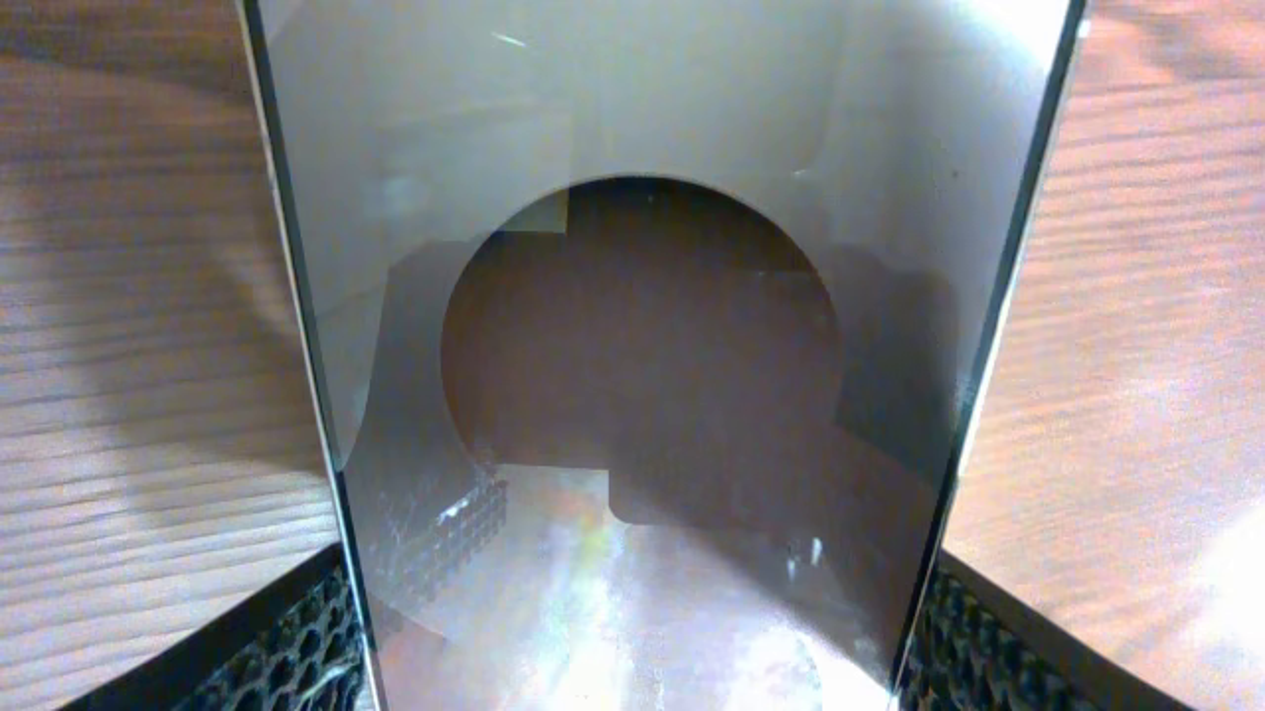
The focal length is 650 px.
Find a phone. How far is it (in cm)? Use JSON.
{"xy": [657, 210], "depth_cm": 6.5}
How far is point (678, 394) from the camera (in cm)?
7.5
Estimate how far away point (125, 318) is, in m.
0.089
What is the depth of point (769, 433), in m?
0.076
